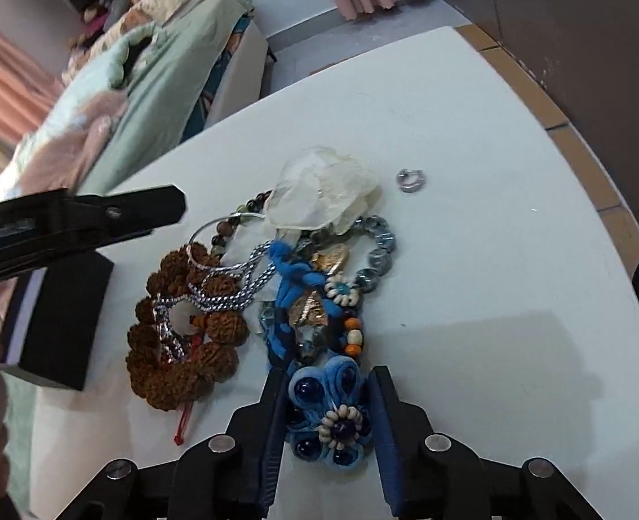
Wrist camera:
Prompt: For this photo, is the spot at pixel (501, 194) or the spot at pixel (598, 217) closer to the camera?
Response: the spot at pixel (598, 217)

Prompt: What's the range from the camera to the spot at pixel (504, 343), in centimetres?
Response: 11 cm

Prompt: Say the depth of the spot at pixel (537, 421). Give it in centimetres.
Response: 9 cm

